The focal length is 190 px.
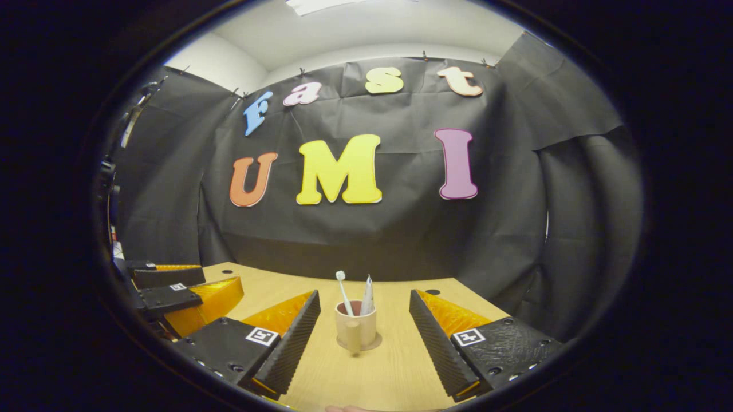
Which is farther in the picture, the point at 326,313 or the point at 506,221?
the point at 506,221

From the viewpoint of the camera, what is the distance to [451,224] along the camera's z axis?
2.110 ft

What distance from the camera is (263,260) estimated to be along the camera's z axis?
734mm

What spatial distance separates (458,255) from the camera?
2.170 ft

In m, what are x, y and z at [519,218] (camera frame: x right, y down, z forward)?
(0.592, 0.028, 0.559)

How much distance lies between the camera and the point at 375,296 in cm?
54.1

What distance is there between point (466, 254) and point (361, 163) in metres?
0.588

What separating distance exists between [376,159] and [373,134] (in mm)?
133

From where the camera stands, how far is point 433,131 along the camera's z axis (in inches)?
25.71

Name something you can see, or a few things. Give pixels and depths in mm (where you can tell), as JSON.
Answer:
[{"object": "toothbrush", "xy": [343, 292]}, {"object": "cup", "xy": [356, 327], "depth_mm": 234}, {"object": "coaster", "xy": [375, 343], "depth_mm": 289}, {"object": "toothpaste", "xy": [368, 297], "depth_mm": 290}]

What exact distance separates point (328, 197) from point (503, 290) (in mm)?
873

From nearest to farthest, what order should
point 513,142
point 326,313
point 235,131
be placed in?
point 326,313, point 513,142, point 235,131

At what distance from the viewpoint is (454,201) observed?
0.626 metres

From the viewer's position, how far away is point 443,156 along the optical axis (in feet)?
2.047

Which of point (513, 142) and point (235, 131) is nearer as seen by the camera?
point (513, 142)

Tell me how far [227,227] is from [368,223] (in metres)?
0.760

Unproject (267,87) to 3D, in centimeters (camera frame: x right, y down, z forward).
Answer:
(-76.2, -105.3, 88.9)

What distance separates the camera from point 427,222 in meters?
0.653
